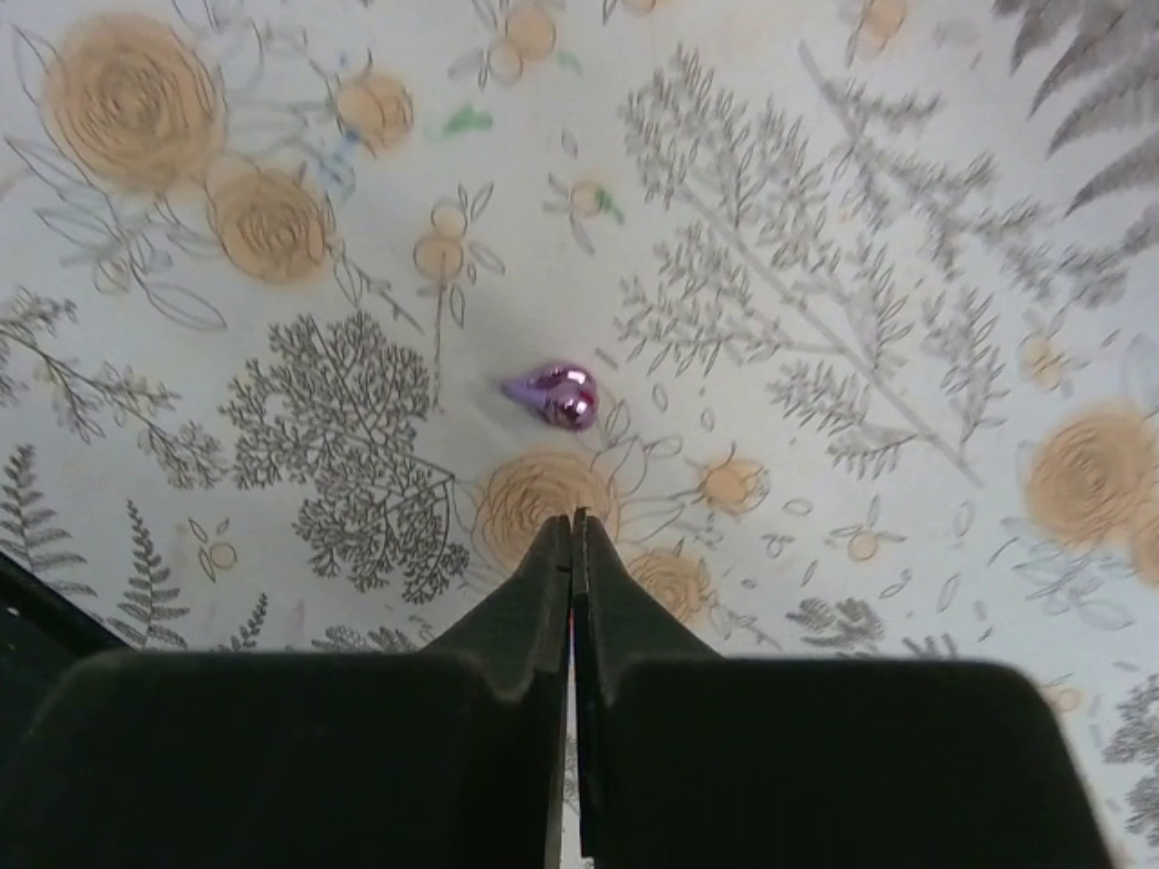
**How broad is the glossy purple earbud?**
2.1 cm

